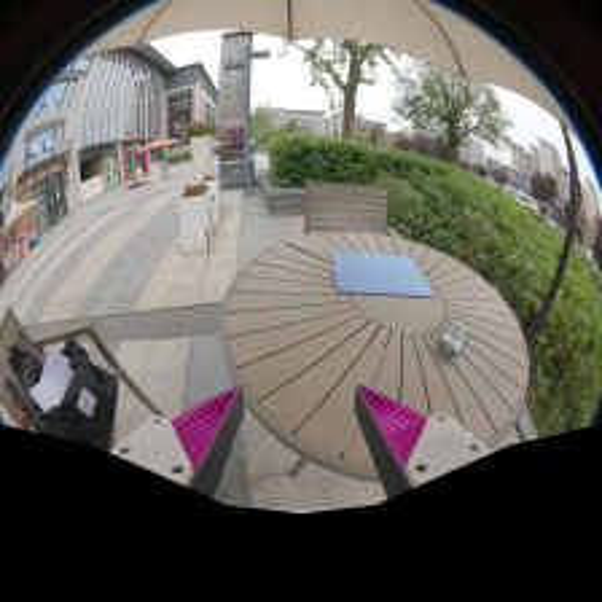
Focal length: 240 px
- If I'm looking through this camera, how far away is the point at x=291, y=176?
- 324 cm
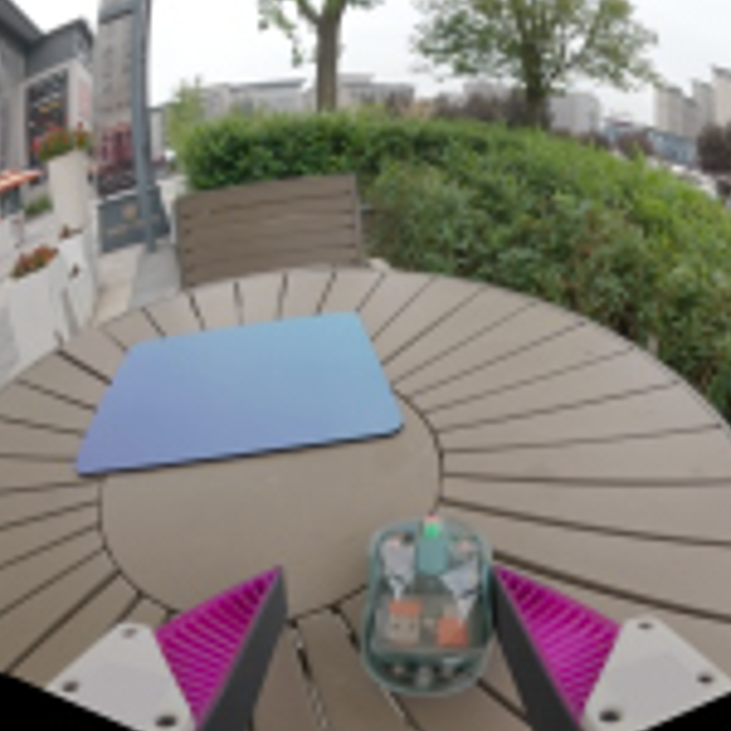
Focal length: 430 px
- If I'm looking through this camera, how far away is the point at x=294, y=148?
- 309 cm
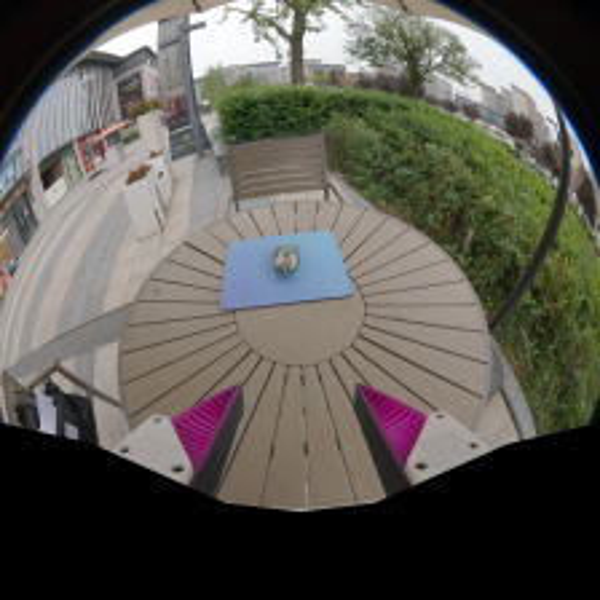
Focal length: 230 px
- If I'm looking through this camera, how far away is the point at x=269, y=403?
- 33 cm
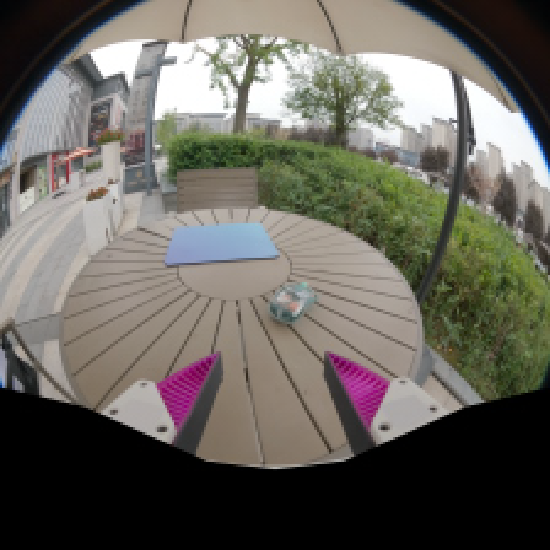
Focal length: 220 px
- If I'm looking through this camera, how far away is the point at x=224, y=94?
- 373 cm
